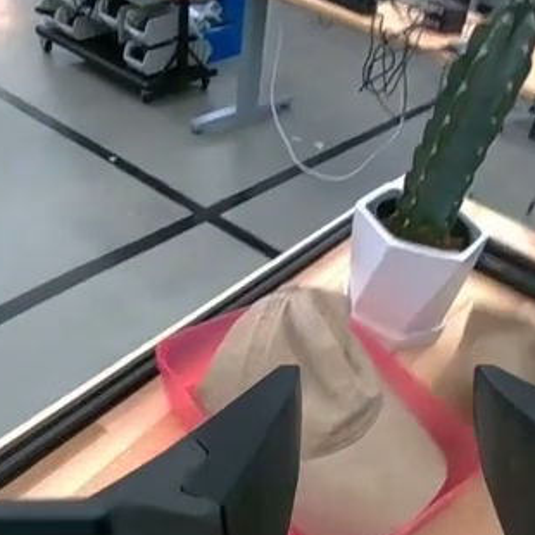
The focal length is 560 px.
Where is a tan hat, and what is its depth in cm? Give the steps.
Position in the image: (371, 456)
Endpoints: (244, 314), (404, 524)
Size in pixels = sqrt((404 - 244)**2 + (524 - 314)**2) = 264 px
True size ~ 20.4 cm
Depth = focal length * true size / size in pixels = 560 * 20.4 / 264 = 43.3 cm
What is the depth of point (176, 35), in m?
3.22
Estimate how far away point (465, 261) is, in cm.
56.8
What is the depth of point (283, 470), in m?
0.09
